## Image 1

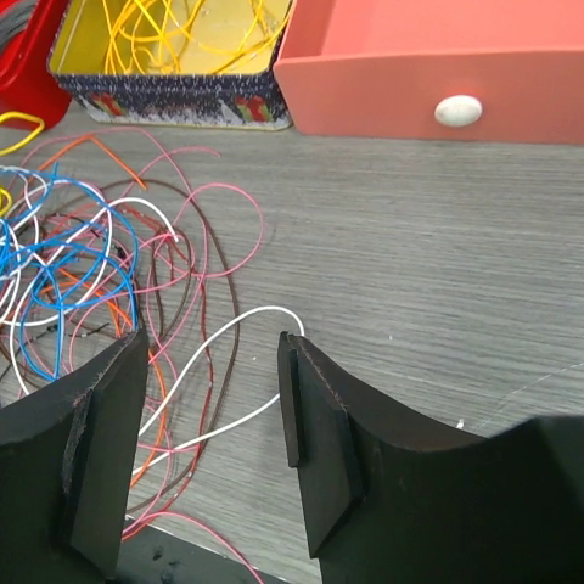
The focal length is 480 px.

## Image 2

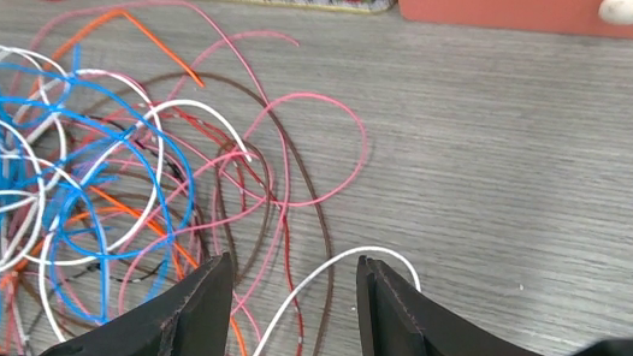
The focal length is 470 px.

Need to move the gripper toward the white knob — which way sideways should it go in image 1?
right

